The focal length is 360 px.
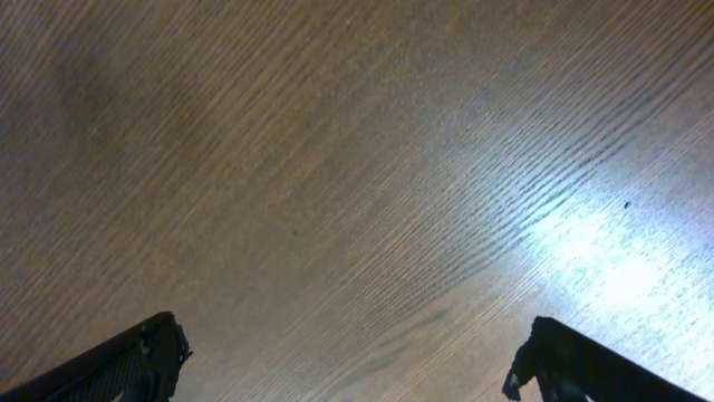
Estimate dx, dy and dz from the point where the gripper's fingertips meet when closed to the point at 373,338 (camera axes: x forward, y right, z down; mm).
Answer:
(153, 14, 61)

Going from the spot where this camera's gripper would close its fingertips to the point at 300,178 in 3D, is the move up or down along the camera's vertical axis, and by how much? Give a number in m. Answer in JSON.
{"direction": "up", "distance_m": 0.048}

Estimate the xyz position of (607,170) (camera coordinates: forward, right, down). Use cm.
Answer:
(22.9, 16.2, -1.9)

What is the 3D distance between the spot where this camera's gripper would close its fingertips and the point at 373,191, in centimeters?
13.3

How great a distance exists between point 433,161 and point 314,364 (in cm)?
16.0

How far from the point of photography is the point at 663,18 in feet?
0.683

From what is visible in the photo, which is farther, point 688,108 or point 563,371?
point 688,108

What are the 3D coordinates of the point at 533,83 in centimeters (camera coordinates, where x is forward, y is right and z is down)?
(21.2, 10.6, -6.9)

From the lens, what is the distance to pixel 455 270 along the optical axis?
0.239m

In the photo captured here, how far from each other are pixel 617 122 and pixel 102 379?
27.3 centimetres

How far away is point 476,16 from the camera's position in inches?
7.91

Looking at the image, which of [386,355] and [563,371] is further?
[386,355]

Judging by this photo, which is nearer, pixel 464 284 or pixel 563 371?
pixel 563 371

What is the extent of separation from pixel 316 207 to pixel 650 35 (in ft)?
0.726

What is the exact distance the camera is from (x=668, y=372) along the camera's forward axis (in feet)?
0.895

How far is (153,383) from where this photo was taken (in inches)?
3.23

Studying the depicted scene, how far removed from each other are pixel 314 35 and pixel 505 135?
0.127 m

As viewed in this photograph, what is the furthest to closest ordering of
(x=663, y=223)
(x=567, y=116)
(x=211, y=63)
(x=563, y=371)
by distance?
(x=663, y=223), (x=567, y=116), (x=211, y=63), (x=563, y=371)

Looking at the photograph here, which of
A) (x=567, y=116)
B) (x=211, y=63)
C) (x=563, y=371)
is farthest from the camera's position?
(x=567, y=116)

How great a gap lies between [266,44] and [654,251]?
0.286m

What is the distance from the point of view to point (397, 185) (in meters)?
0.222

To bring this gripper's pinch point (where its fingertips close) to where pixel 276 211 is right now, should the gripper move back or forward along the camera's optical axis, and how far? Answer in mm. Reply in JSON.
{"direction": "forward", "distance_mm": 126}

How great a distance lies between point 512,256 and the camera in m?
0.239

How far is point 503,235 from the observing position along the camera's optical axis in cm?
23.5

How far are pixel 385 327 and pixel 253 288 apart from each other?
0.092m

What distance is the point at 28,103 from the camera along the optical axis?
0.643 feet

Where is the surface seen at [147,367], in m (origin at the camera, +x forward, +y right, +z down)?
(0.079, -0.046, 0.037)
